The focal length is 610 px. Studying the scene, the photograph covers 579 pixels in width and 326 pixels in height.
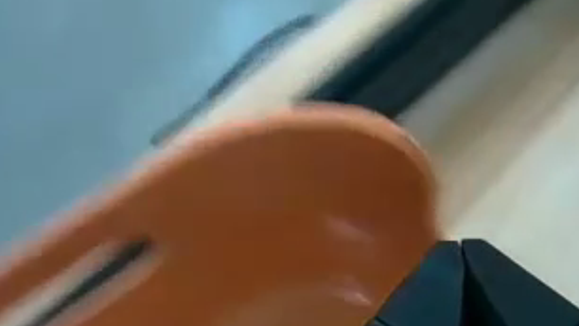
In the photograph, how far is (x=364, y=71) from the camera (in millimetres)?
184

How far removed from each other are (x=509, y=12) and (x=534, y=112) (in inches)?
1.45

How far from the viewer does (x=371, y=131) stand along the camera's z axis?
0.112 m

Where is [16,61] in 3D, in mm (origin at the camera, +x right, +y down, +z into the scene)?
(-442, -168, 1116)

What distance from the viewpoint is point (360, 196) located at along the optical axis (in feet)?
0.424

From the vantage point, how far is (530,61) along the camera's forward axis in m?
0.195

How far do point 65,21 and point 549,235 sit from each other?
1.090 meters

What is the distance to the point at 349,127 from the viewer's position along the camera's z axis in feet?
0.371

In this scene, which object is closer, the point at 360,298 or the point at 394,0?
the point at 360,298

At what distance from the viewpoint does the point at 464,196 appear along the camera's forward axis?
18.3 cm

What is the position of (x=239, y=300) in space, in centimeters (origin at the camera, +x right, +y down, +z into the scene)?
(-1.1, 3.3, 15.3)

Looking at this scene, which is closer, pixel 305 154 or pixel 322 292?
pixel 305 154

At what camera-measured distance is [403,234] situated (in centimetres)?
13.3

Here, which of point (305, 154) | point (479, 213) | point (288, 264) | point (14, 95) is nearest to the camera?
point (305, 154)

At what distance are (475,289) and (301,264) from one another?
0.235ft

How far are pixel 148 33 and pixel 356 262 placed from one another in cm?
101.7

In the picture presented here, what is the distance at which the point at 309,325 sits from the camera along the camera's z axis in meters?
0.157

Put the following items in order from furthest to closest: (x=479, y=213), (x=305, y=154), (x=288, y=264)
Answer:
(x=479, y=213) > (x=288, y=264) > (x=305, y=154)

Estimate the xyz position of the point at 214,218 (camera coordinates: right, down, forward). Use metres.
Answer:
(-0.015, 0.012, 0.132)

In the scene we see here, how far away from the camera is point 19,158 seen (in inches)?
41.67

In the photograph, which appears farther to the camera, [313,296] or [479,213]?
[479,213]

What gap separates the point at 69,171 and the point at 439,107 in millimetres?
932
